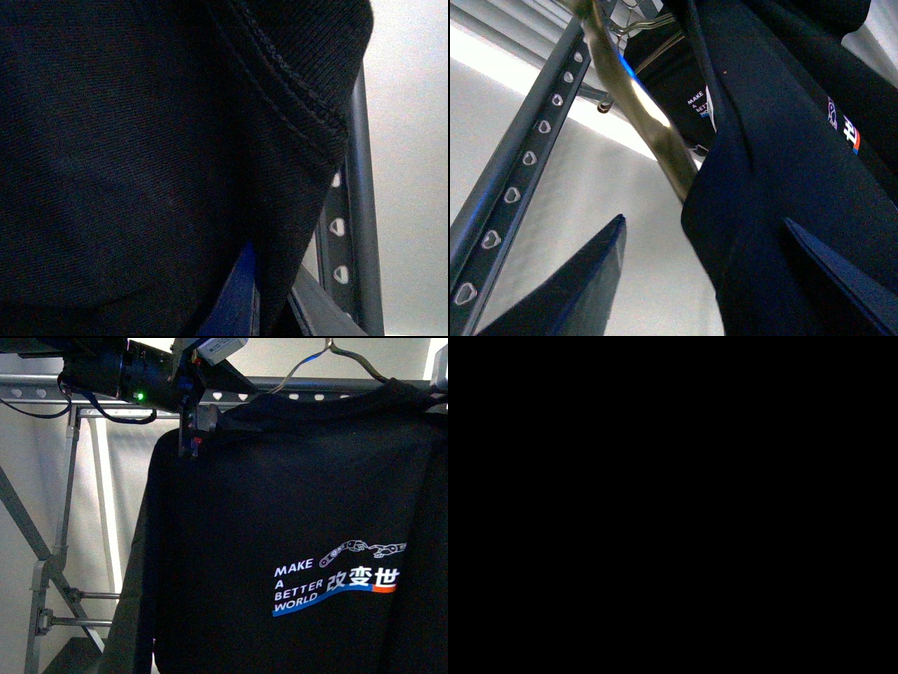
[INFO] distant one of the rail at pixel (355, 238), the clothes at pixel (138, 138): The rail
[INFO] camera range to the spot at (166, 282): 94 mm
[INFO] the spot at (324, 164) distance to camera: 67 mm
